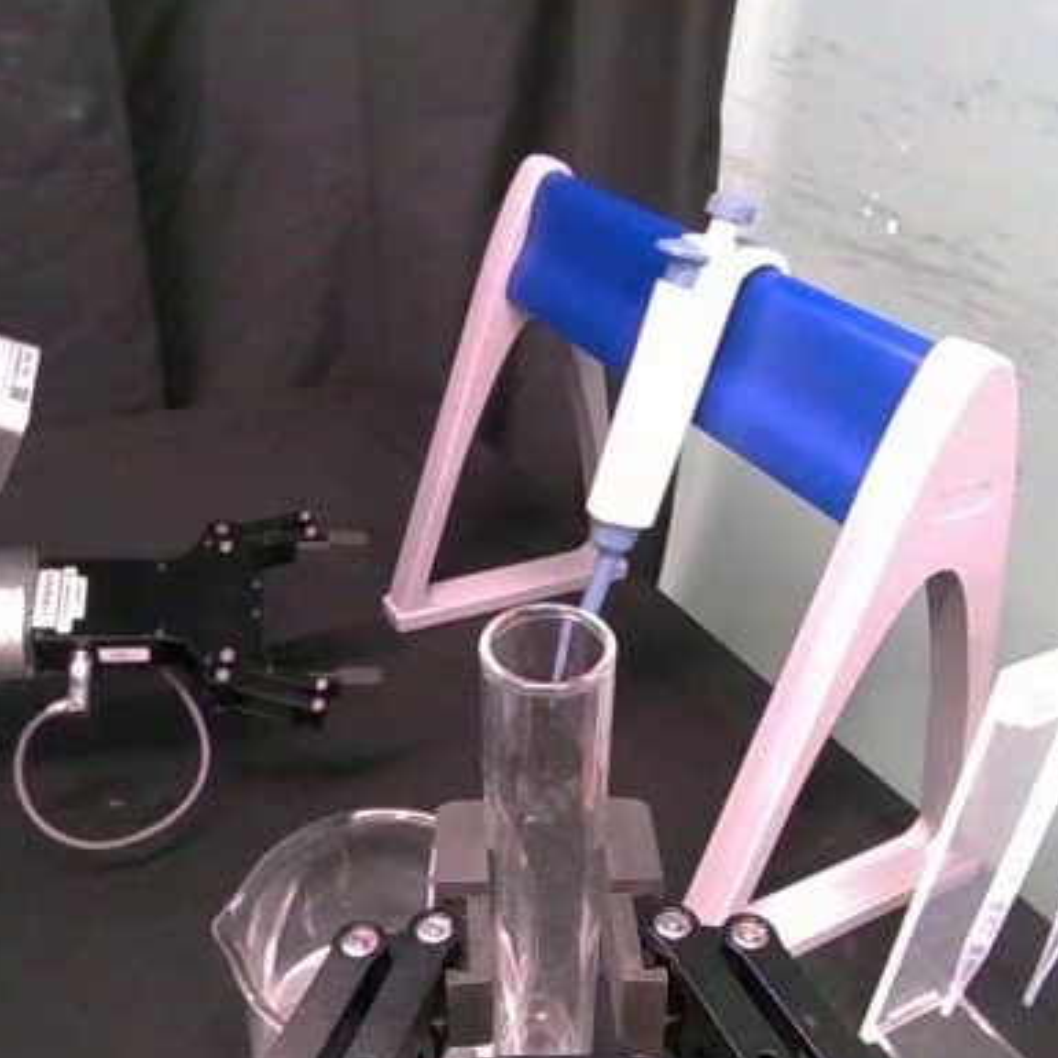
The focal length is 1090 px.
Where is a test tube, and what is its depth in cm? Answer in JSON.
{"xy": [542, 801], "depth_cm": 13.7}
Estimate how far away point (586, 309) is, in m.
0.517
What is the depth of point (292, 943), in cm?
36.7
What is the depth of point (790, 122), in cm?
88.8
